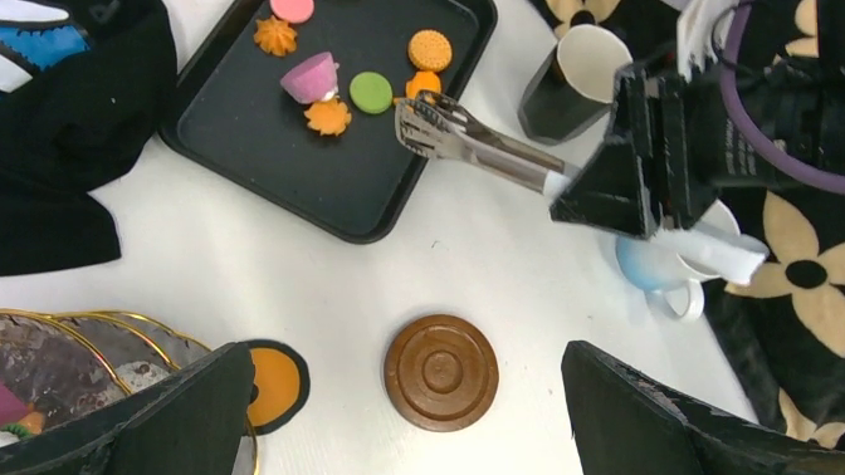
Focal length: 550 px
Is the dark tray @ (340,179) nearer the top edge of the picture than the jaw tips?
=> Yes.
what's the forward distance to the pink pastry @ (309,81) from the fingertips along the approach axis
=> About 388 millimeters along the axis.
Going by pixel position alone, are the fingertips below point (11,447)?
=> No.
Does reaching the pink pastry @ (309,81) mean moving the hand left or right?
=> From what I can see, left.
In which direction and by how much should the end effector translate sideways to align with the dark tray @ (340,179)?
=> Estimate: 69 millimeters left.
